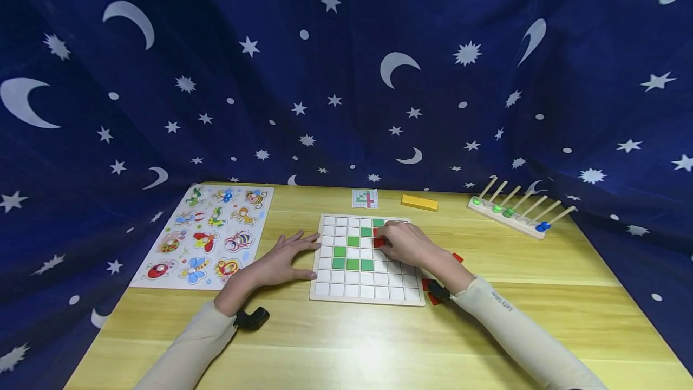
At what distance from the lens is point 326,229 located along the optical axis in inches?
23.20

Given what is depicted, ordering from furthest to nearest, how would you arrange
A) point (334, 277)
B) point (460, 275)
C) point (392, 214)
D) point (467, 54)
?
point (392, 214) > point (334, 277) > point (460, 275) > point (467, 54)

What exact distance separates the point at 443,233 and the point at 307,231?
0.328 metres

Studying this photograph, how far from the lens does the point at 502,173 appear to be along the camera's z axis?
595mm

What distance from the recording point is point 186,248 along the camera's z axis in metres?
0.541

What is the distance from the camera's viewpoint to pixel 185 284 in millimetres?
490

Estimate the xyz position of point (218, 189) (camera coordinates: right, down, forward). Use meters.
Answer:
(-0.327, -0.017, 0.664)

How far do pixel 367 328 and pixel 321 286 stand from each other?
117mm

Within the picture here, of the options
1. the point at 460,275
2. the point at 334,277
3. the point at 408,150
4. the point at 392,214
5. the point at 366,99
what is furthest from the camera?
the point at 392,214

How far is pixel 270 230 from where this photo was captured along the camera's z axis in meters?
0.580

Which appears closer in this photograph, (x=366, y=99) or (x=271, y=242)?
(x=366, y=99)

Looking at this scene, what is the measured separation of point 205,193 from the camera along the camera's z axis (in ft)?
2.138

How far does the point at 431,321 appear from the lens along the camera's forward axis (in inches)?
17.96

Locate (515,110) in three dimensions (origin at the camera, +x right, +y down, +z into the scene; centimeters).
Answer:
(33.1, -17.8, 47.2)

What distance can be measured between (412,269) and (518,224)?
12.27 inches

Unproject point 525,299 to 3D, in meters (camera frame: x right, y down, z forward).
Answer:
(0.350, 0.219, 0.473)

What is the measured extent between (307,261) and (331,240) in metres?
0.075

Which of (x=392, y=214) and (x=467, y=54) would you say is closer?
(x=467, y=54)

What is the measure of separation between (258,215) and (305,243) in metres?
0.170

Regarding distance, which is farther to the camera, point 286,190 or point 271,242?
point 286,190

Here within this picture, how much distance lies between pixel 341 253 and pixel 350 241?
38 millimetres

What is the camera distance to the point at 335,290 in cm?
49.2

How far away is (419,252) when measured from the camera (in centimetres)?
43.9
